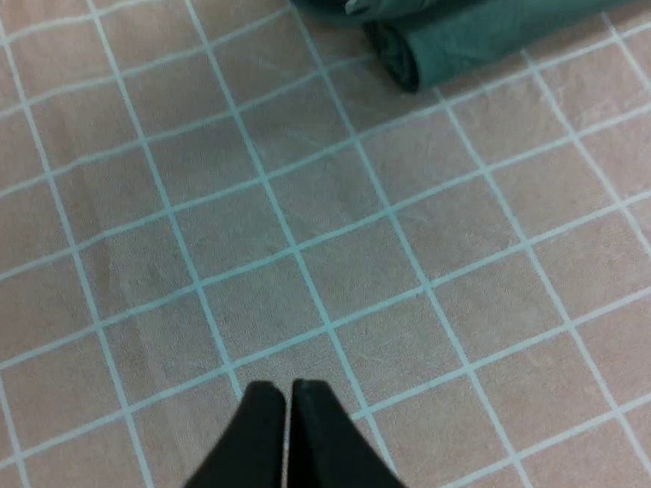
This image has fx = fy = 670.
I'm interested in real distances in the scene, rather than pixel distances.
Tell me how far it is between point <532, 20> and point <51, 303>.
26.3 centimeters.

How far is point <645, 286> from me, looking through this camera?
31.9 centimeters.

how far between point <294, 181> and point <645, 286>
16.8 centimeters.

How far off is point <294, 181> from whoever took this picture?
32.8 centimeters.

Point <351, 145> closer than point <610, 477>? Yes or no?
No.

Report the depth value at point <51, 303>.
30.2 centimeters.

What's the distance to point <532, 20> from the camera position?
33.3 centimeters.

